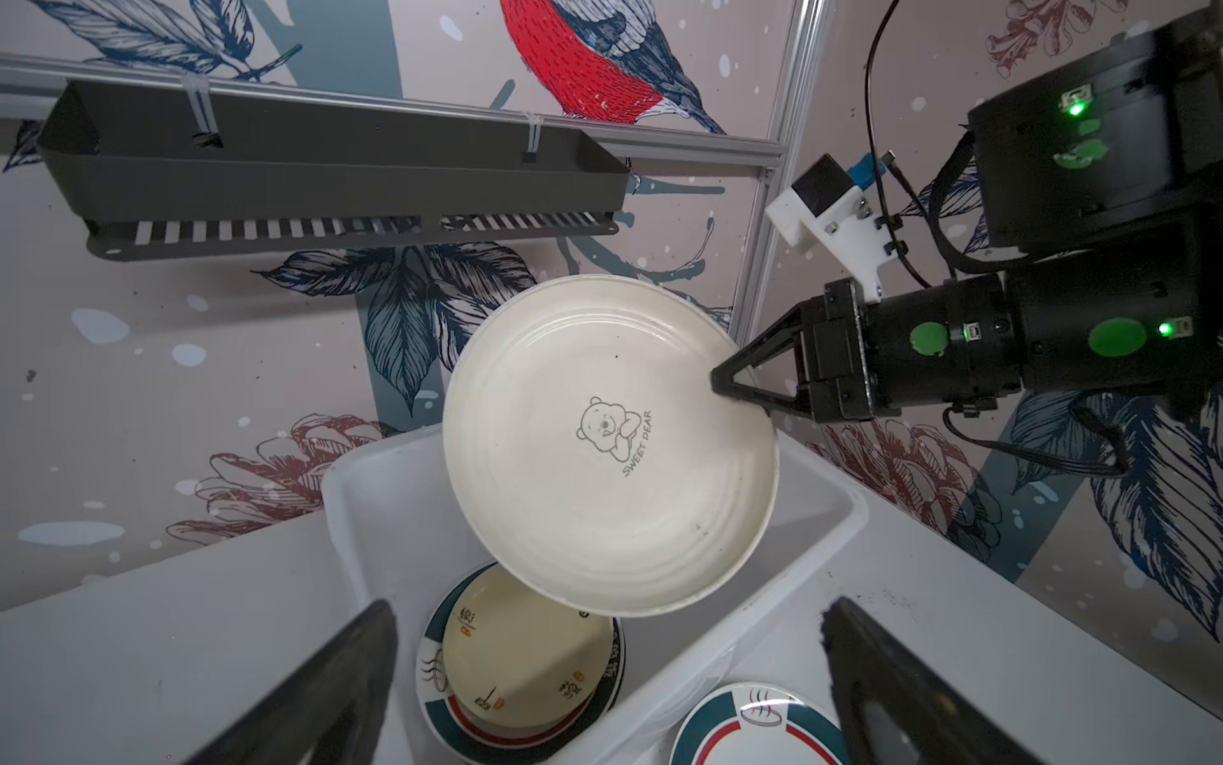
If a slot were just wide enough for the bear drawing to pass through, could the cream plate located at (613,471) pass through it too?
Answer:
no
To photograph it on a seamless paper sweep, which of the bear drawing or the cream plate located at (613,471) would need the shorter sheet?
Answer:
the bear drawing
